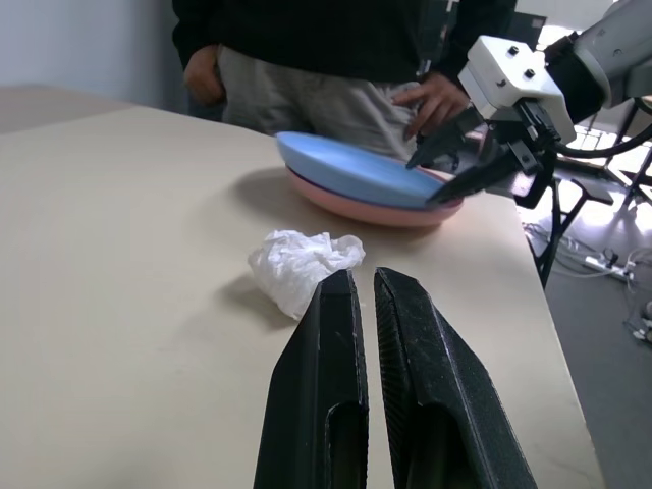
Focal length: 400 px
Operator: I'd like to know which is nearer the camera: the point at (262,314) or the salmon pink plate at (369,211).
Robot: the point at (262,314)
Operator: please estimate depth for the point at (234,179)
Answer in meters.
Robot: approx. 0.439 meters
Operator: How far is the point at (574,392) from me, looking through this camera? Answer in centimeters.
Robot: approx. 23.3 centimeters
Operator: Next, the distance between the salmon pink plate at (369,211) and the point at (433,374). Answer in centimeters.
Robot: approx. 28.0 centimeters
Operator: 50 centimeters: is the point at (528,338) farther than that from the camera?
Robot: no
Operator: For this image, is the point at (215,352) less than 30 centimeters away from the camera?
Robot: yes
